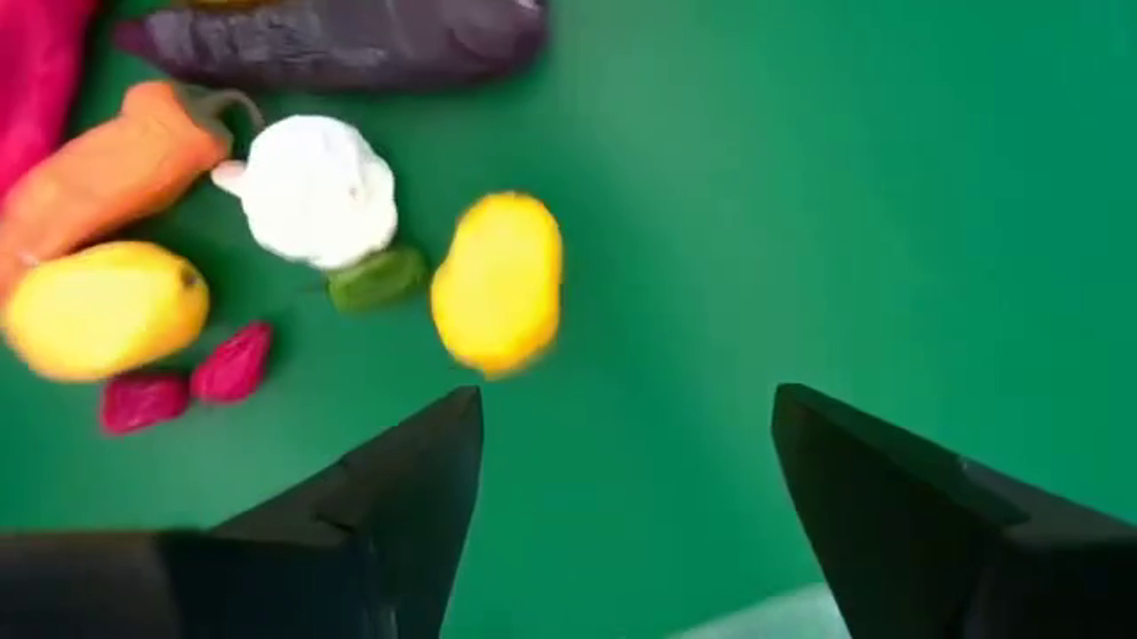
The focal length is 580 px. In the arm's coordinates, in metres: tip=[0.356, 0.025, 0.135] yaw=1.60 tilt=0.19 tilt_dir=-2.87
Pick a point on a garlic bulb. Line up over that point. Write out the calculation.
Garlic bulb: at (317, 190)
Spot straight below the gripper: (608, 308)
Offset right in the image ≈ -0.105 m
Offset up in the image ≈ 0.047 m
Image right, in the arm's axes = (cos(yaw), sin(yaw)) = (cos(1.60), sin(1.60)) = (-0.029, 1.000)
Image up, in the arm's axes = (-sin(yaw), cos(yaw)) = (-1.000, -0.029)
Move = offset right * image right + offset up * image up = -0.105 * (-0.029, 1.000) + 0.047 * (-1.000, -0.029) = (-0.044, -0.106) m
Goal = tip + move = (0.356, 0.025) + (-0.044, -0.106) = (0.312, -0.081) m
Length of the move = sqrt((-0.044)^2 + (-0.106)^2) = 0.115 m
Lined up before the move (within 0.02 m)? 0.115 >= 0.02, so no
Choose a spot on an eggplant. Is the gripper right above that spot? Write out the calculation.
Eggplant: at (340, 41)
Spot straight below the gripper: (608, 308)
Offset right in the image ≈ -0.095 m
Offset up in the image ≈ 0.098 m
Image right, in the arm's axes = (cos(yaw), sin(yaw)) = (cos(1.60), sin(1.60)) = (-0.029, 1.000)
Image up, in the arm's axes = (-sin(yaw), cos(yaw)) = (-1.000, -0.029)
Move = offset right * image right + offset up * image up = -0.095 * (-0.029, 1.000) + 0.098 * (-1.000, -0.029) = (-0.095, -0.098) m
Goal = tip + move = (0.356, 0.025) + (-0.095, -0.098) = (0.261, -0.073) m
Length of the move = sqrt((-0.095)^2 + (-0.098)^2) = 0.136 m
Lined up (within 0.02 m)? 0.136 >= 0.02, so no
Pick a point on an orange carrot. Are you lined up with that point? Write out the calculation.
Orange carrot: at (112, 164)
Spot straight below the gripper: (608, 308)
Offset right in the image ≈ -0.180 m
Offset up in the image ≈ 0.056 m
Image right, in the arm's axes = (cos(yaw), sin(yaw)) = (cos(1.60), sin(1.60)) = (-0.029, 1.000)
Image up, in the arm's axes = (-sin(yaw), cos(yaw)) = (-1.000, -0.029)
Move = offset right * image right + offset up * image up = -0.180 * (-0.029, 1.000) + 0.056 * (-1.000, -0.029) = (-0.051, -0.182) m
Goal = tip + move = (0.356, 0.025) + (-0.051, -0.182) = (0.305, -0.157) m
Length of the move = sqrt((-0.051)^2 + (-0.182)^2) = 0.189 m
Lined up (within 0.02 m)? 0.189 >= 0.02, so no
